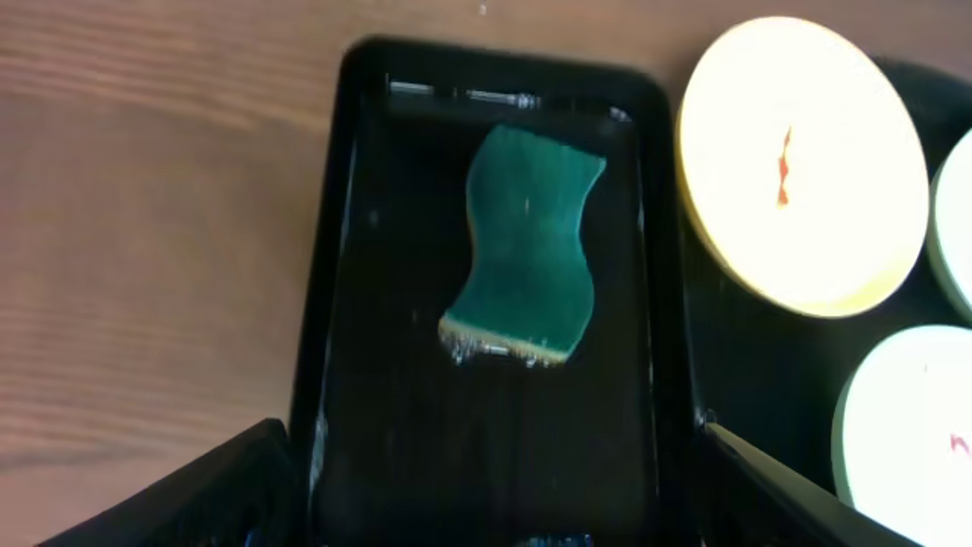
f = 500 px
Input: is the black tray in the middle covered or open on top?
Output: open on top
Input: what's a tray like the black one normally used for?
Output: holding or carrying things
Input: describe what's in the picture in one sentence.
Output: a wavy green piece with a pale edge lies in a black tray on a brown wood-look surface, with some pale round items on a dark surface to the right.
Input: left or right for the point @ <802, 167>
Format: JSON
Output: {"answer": "right"}
